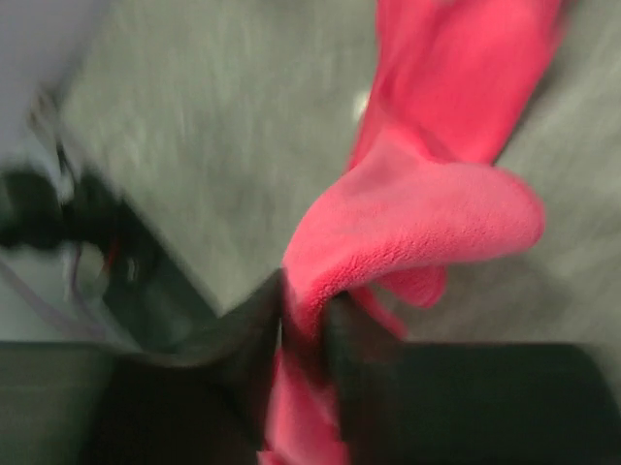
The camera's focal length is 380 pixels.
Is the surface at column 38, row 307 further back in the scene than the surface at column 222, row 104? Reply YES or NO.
YES.
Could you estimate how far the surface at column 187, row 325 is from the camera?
41.6 centimetres.
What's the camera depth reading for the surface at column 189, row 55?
44.7 centimetres.
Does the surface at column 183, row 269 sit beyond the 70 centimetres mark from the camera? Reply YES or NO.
NO.
